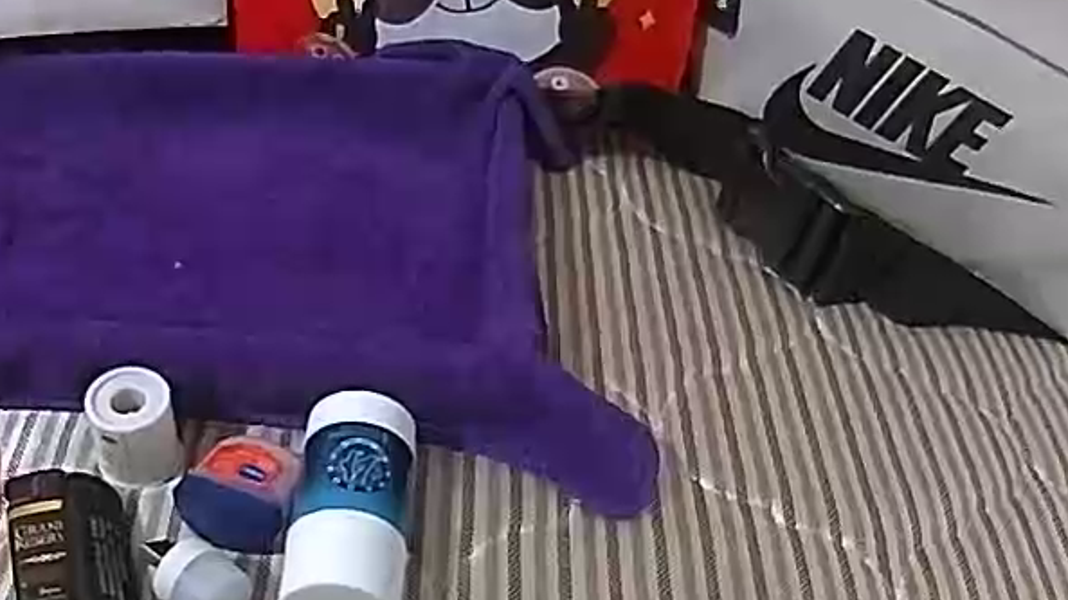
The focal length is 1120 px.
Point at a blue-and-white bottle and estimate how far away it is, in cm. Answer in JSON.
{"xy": [348, 514], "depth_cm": 32.2}
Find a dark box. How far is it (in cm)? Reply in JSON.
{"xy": [54, 577], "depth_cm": 33.2}
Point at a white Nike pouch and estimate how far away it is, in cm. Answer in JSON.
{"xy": [1047, 81], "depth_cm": 37.4}
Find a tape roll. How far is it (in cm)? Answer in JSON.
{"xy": [132, 422], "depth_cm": 35.2}
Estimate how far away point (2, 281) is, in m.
0.442
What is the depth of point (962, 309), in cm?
43.0
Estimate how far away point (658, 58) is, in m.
0.511
